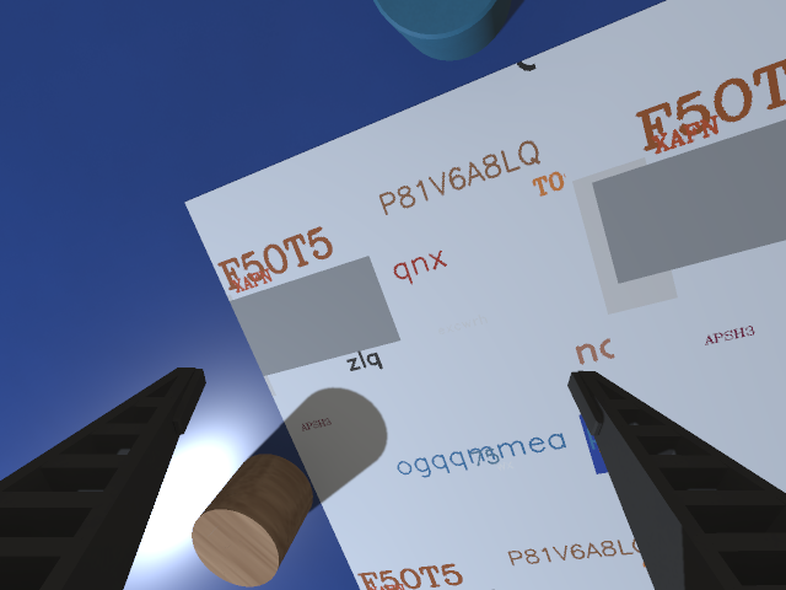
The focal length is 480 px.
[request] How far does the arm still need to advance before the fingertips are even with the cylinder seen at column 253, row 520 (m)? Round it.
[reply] 0.04 m
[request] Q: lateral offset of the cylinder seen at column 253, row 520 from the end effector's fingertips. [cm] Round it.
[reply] left by 5 cm
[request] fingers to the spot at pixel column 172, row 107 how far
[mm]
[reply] 145 mm
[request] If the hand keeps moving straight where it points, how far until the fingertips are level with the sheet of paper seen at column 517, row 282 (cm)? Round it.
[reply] 7 cm
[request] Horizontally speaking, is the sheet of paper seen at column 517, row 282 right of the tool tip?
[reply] yes
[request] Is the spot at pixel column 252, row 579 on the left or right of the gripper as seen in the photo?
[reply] left
